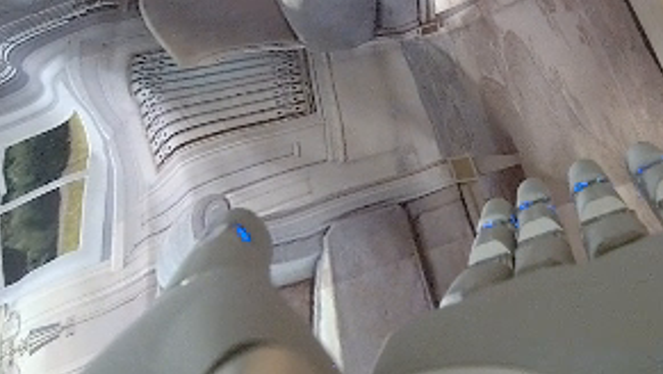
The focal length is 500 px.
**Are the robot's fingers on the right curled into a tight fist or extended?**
They are extended rather than curled into a tight fist.

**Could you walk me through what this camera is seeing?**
Grey robotic fingers with blue markings reach in from the bottom of the view. Behind them is what looks like a warped, printed picture of a room, tilted on its side, with a window, pale panelled walls and a slatted grille. Greenery shows through the window, and greyish cushioned shapes appear at the top and near the middle.

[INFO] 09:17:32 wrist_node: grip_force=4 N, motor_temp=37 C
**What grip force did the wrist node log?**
4 N

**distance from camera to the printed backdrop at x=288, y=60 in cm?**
Around 57.7 centimetres.

